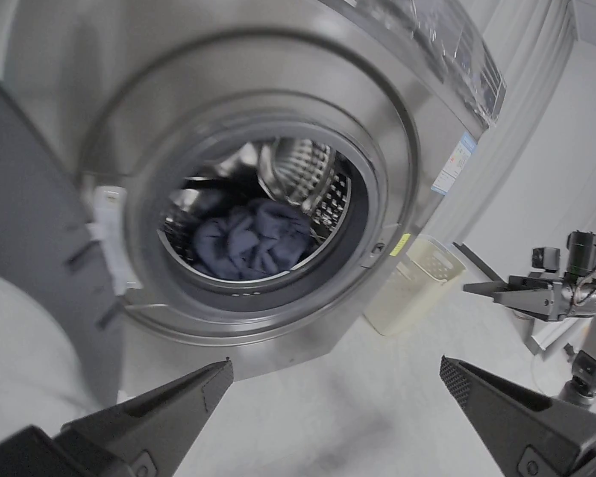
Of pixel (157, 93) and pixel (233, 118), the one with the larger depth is pixel (233, 118).
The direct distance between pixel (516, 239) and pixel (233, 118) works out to 2554 mm.
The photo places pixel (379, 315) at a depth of 799 mm.
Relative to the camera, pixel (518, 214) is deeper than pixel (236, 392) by 978 mm.
